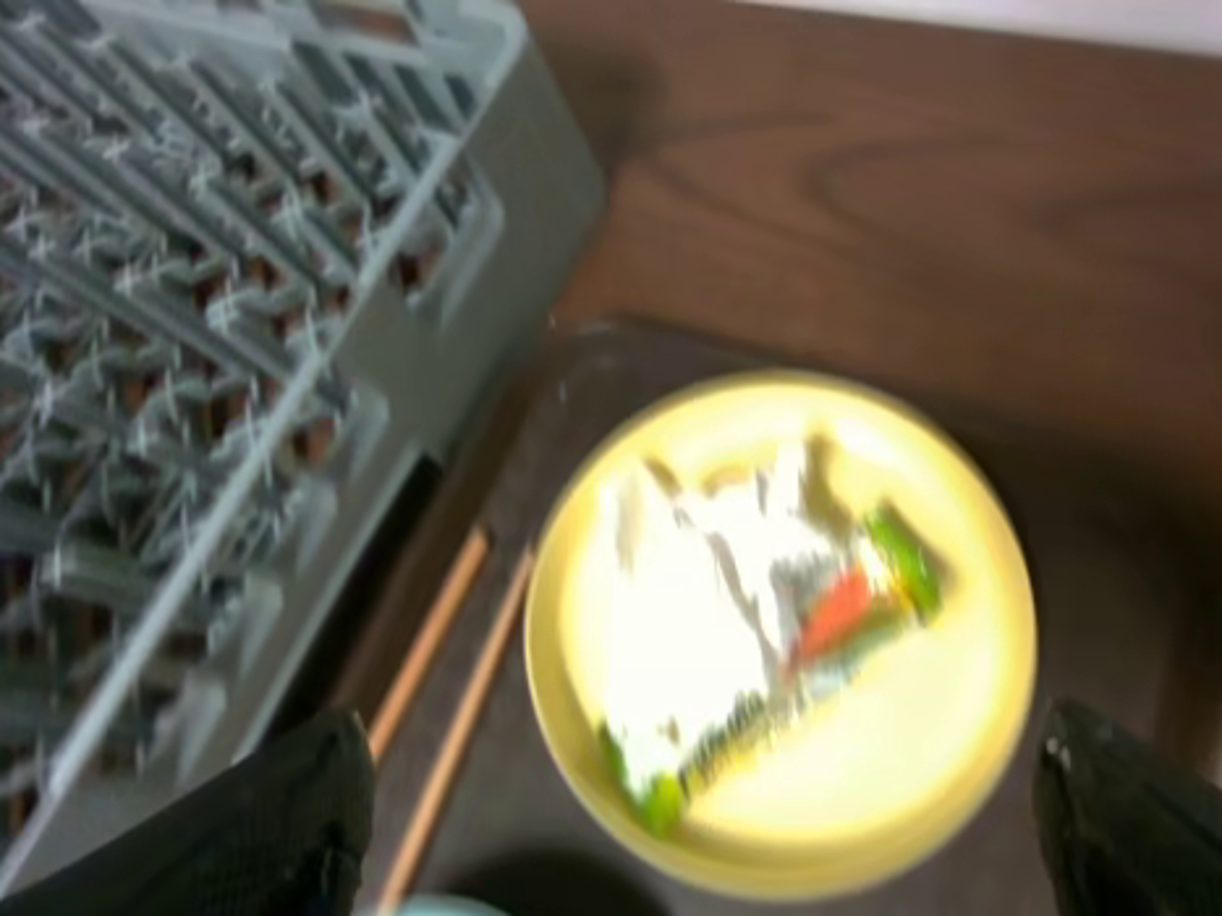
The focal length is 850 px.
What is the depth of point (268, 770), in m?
0.078
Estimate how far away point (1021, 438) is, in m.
0.339
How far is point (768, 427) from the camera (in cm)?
34.2
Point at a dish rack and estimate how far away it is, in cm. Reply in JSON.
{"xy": [231, 208], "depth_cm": 42.7}
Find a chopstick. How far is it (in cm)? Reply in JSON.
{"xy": [459, 736], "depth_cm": 33.4}
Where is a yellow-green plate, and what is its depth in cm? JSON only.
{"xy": [817, 820], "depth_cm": 29.8}
